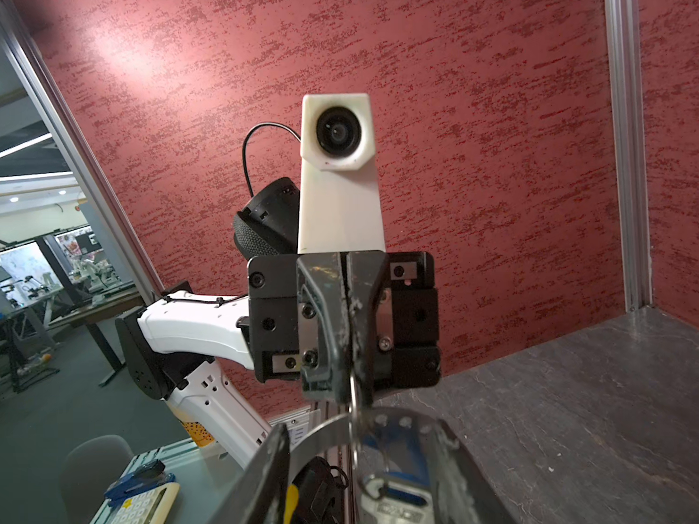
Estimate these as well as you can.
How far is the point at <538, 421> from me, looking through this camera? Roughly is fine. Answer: roughly 55 centimetres
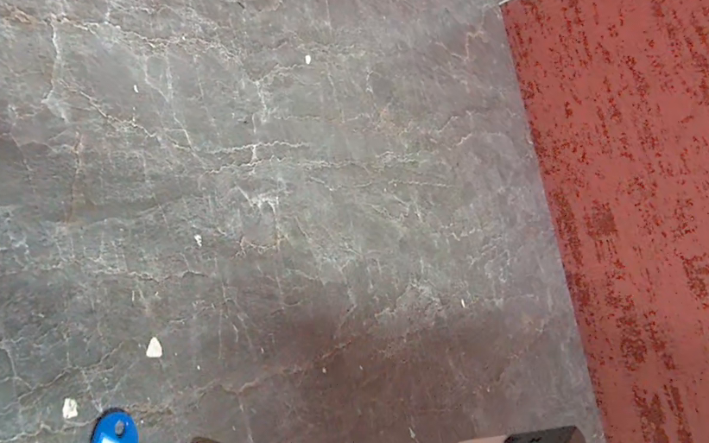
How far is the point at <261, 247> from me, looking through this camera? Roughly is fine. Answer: roughly 33 centimetres
